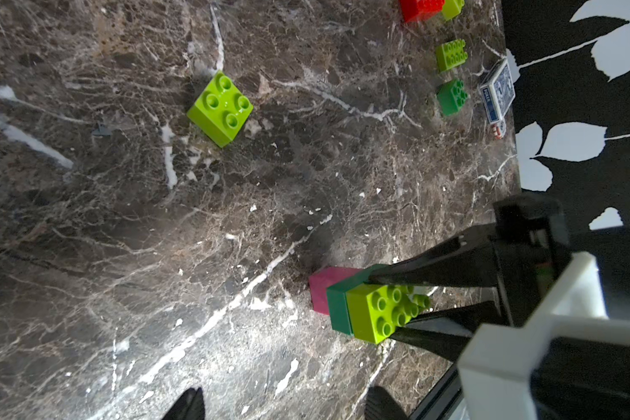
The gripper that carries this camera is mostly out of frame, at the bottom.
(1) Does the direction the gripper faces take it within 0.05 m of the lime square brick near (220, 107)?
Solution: no
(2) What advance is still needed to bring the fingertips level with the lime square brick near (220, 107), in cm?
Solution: about 14.2 cm
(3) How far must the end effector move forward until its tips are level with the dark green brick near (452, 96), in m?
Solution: about 0.358 m
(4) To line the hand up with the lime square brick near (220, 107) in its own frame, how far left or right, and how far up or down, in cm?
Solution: left 3.9 cm, up 7.5 cm
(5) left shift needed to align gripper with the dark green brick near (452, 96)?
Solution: no
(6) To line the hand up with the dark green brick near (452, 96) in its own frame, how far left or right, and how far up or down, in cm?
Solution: right 23.2 cm, up 7.4 cm
